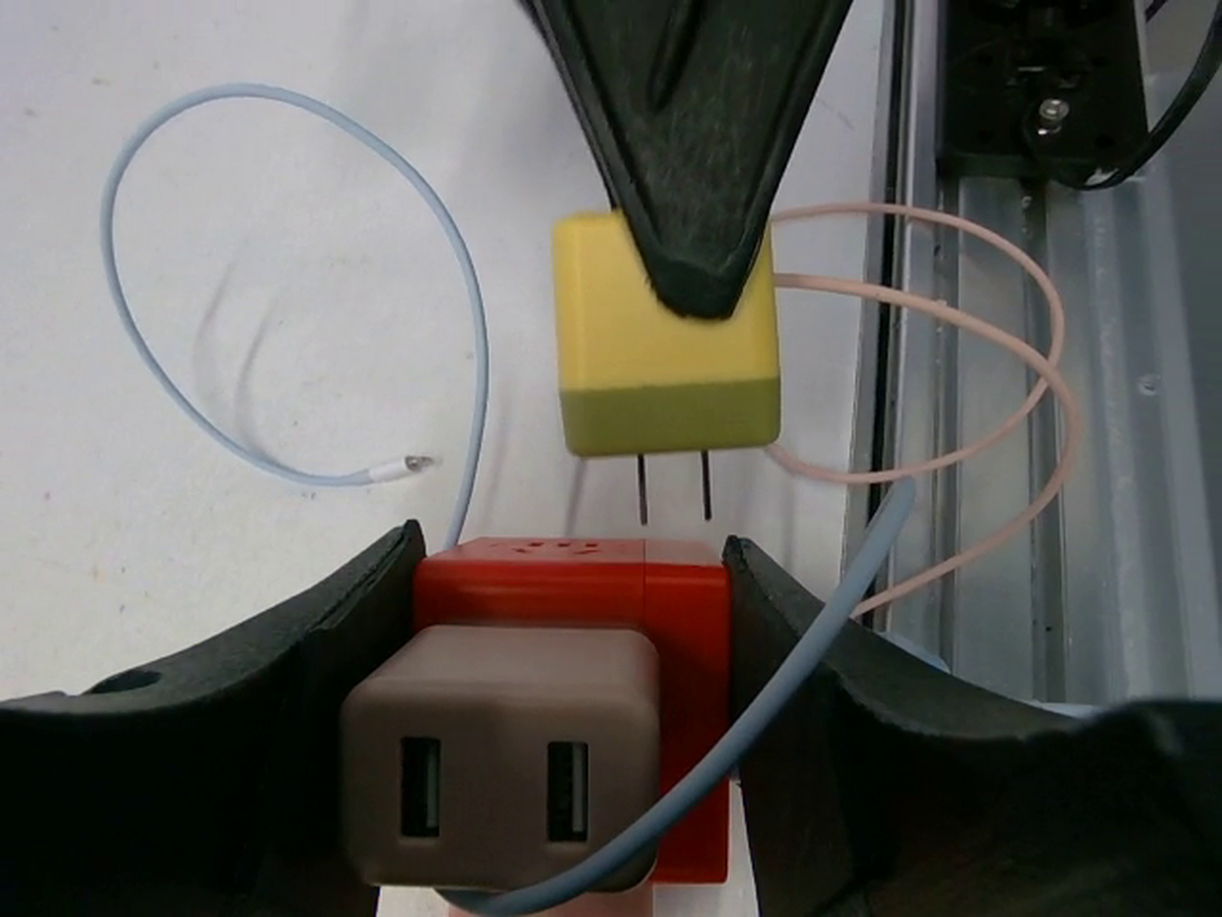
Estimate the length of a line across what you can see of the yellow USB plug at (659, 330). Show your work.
Real span ≈ 4.0 cm
Endpoints: (559, 337), (776, 324)
Span in pixels = √((776 - 559)² + (337 - 324)²) = 217 px
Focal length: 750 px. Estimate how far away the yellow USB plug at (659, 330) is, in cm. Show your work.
Distance = focal length · real span / span in pixels = 750 · 4.0 / 217 = 13.8 cm
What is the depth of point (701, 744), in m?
0.13
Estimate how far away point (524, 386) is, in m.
0.27
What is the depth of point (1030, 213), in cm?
26.8
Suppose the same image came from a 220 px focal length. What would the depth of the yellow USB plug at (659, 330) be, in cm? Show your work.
Distance = focal length · real span / span in pixels = 220 · 4.0 / 217 = 4.1 cm
